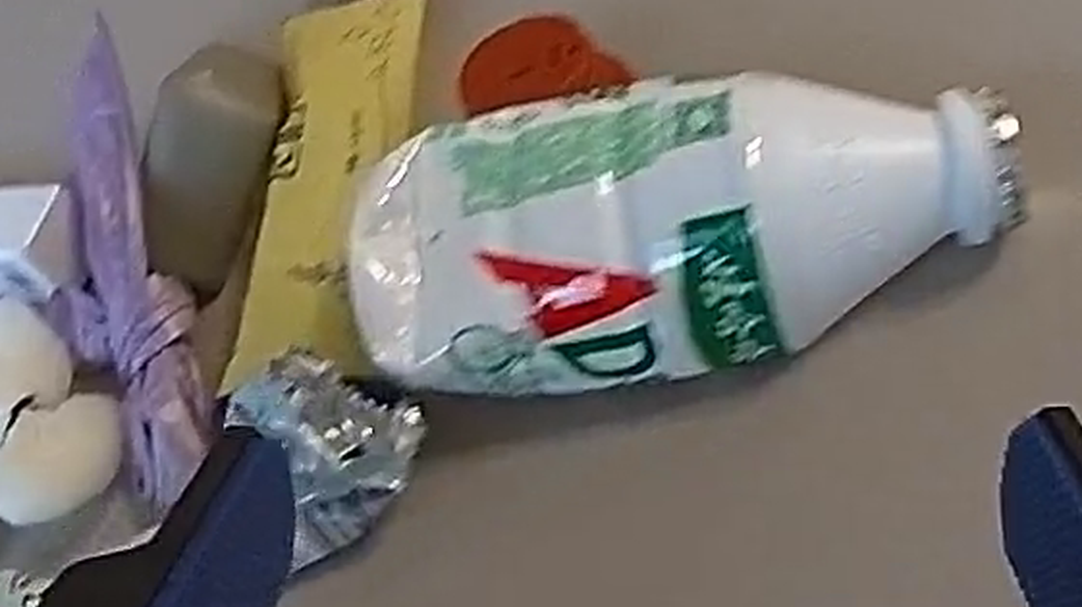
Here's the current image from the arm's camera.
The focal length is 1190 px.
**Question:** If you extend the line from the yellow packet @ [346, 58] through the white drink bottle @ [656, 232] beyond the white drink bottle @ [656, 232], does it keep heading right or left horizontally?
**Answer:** right

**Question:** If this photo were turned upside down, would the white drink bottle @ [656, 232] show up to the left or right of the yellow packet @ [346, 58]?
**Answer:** left

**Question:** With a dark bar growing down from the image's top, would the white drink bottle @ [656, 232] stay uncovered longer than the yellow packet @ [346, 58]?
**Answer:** yes

